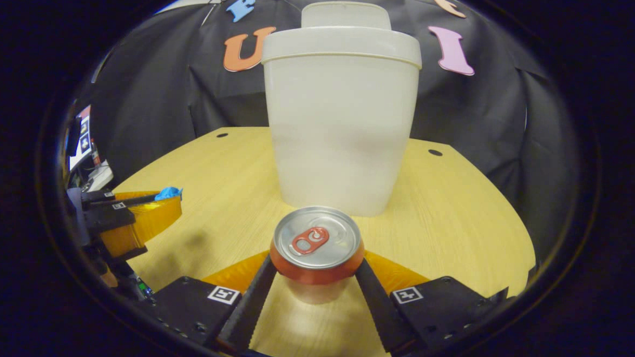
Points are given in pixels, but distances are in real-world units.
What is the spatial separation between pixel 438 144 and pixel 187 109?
1.342m

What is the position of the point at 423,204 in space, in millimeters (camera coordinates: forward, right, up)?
(280, 202, -56)

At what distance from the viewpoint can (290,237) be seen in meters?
0.109

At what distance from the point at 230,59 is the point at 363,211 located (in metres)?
0.980

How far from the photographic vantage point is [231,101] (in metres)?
0.735

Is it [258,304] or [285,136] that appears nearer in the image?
[258,304]

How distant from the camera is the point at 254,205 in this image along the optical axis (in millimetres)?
289

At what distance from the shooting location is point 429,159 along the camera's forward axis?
0.458m

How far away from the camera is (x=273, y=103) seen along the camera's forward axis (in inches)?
7.78

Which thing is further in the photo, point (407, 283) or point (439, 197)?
point (439, 197)

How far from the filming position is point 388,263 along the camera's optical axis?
0.364 feet

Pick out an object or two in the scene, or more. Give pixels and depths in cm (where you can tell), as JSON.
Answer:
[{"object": "bin", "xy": [342, 123], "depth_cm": 19.3}, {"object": "paper", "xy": [168, 193]}, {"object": "pop can", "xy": [316, 248], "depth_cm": 10.2}]

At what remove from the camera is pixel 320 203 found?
27.8cm

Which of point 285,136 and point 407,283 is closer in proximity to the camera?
point 407,283

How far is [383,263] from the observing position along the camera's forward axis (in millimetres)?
111

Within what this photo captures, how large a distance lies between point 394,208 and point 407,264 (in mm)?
124

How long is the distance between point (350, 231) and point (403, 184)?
285 millimetres

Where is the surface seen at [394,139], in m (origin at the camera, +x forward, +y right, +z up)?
(0.191, 0.094, 0.053)
